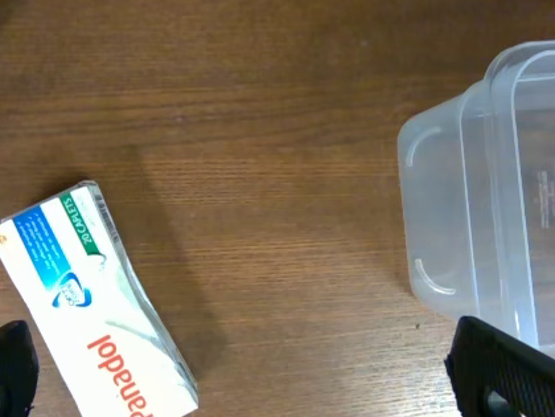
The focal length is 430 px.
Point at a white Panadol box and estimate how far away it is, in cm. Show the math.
Pixel: (56, 241)
Endpoints: (47, 341), (143, 292)
Apparent span = √((143 - 47)² + (341 - 292)²) = 108 px
Physical span ≈ 4.7 cm
Depth = focal length · physical span / apparent span = 430 · 4.7 / 108 = 18.7 cm
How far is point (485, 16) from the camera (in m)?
0.27
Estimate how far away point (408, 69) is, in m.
0.26
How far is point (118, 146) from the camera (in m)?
0.23
